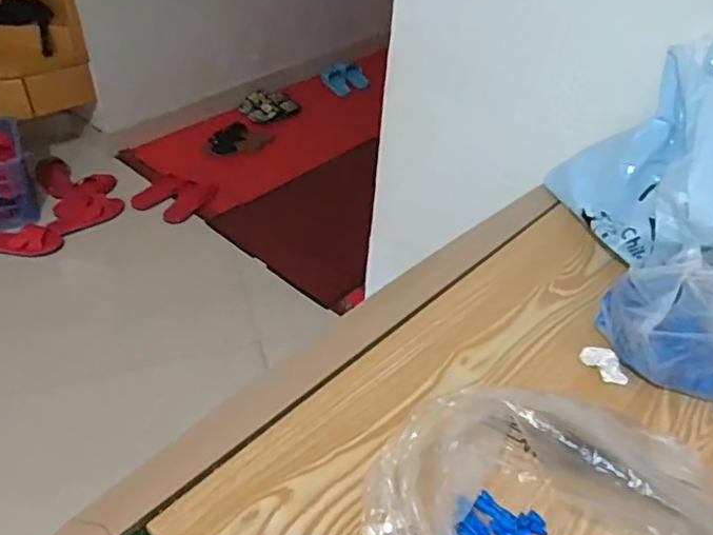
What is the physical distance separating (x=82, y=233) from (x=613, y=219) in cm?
189.3

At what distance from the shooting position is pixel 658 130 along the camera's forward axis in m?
0.845

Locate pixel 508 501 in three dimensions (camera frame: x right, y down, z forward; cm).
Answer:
(13.4, 20.8, 54.6)

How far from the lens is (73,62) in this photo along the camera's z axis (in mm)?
2462

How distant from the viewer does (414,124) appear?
1.378 m

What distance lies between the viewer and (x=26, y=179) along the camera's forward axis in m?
2.188

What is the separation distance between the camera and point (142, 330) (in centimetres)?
228.1

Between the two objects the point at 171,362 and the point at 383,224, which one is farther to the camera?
the point at 171,362

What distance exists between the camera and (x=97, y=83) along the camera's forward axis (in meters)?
2.599

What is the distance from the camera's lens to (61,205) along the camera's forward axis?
2338mm

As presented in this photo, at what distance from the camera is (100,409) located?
7.348ft

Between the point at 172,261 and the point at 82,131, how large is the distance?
79.7 cm

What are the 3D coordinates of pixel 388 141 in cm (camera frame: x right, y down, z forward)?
(7.2, -28.8, 141.0)

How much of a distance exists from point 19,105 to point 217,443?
2216 mm

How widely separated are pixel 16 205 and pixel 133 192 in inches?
15.83

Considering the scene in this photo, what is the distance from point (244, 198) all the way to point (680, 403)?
6.421 feet

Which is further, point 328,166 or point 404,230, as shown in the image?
point 328,166

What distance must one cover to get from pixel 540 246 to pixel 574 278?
0.076m

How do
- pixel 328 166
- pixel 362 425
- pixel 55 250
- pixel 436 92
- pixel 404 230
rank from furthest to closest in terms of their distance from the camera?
1. pixel 328 166
2. pixel 55 250
3. pixel 404 230
4. pixel 436 92
5. pixel 362 425

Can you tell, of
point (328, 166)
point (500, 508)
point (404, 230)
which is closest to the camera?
point (500, 508)

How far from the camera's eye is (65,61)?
97.44 inches

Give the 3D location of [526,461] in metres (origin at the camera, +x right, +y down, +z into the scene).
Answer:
(0.157, 0.179, 0.569)

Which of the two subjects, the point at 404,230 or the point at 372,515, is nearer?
the point at 372,515
